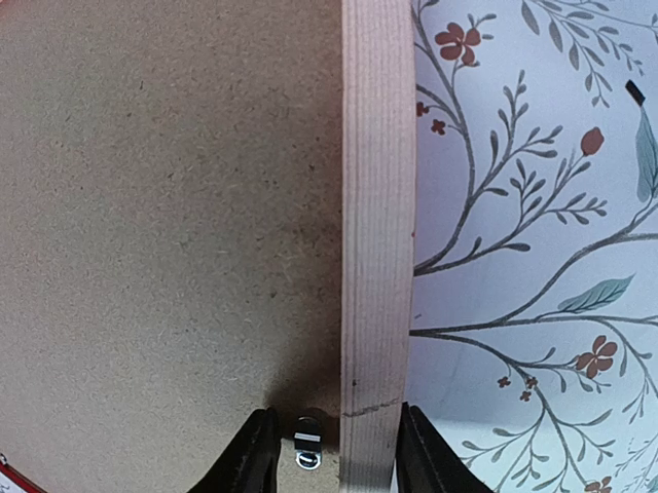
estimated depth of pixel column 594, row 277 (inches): 3.3
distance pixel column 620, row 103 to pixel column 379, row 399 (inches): 4.3
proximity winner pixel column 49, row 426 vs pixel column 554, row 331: pixel column 554, row 331
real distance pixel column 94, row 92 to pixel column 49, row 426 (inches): 6.2
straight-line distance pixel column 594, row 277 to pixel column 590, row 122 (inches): 1.8
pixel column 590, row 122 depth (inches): 3.1
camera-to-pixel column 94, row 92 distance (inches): 3.5
